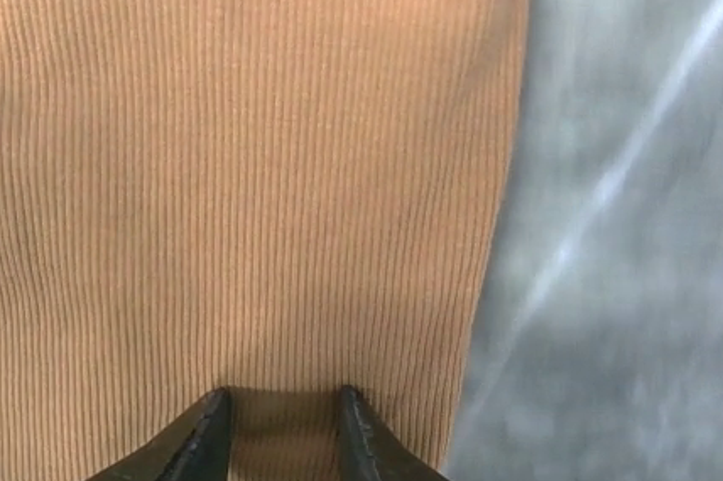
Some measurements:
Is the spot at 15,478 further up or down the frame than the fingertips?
down

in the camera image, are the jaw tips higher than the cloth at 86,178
no

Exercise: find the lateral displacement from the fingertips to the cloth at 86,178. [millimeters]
41 mm left

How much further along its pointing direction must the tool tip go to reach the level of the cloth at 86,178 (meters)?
roughly 0.033 m

